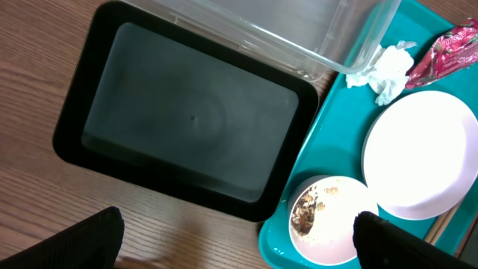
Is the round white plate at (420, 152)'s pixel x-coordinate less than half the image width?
no
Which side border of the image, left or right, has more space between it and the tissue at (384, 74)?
left
